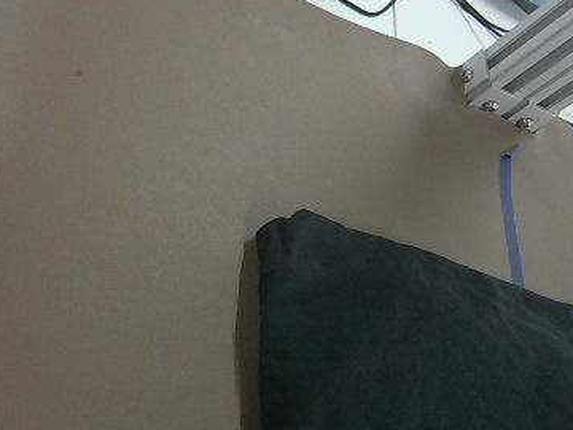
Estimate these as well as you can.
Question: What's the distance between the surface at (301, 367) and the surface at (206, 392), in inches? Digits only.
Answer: 1.8

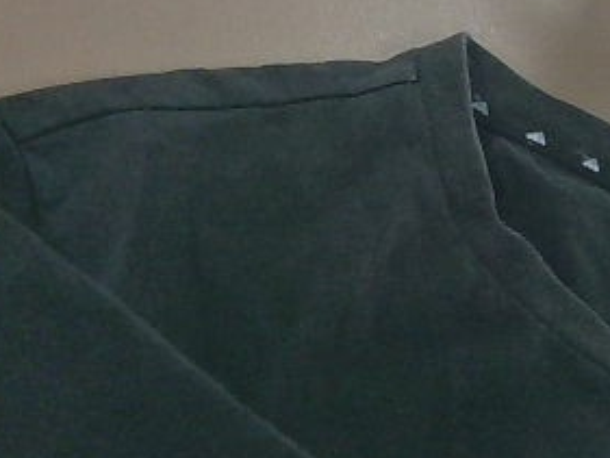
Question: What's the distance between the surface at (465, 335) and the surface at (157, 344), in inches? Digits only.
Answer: 3.3

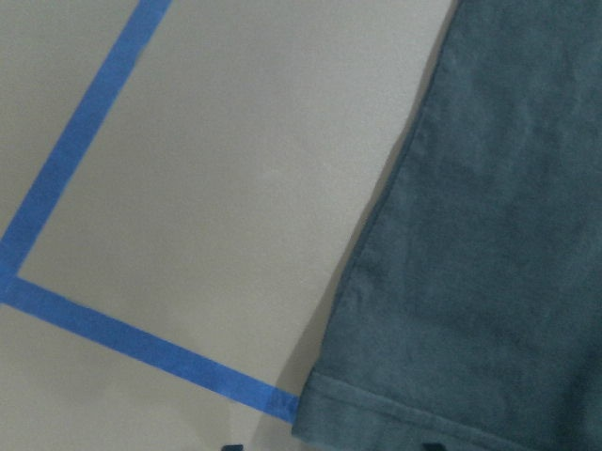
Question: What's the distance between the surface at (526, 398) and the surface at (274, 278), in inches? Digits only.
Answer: 4.9

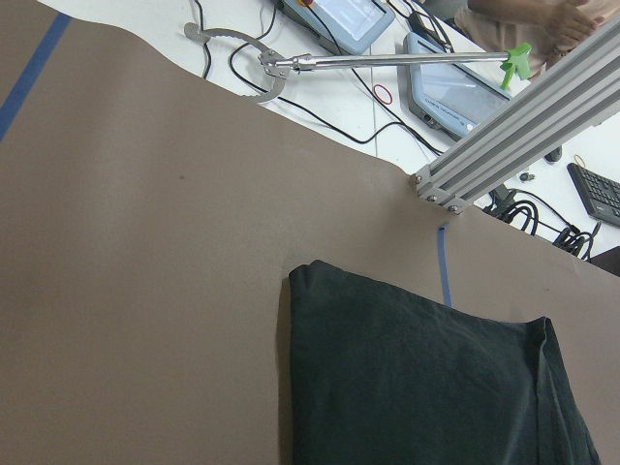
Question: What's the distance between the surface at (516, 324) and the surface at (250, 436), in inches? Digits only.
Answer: 12.8

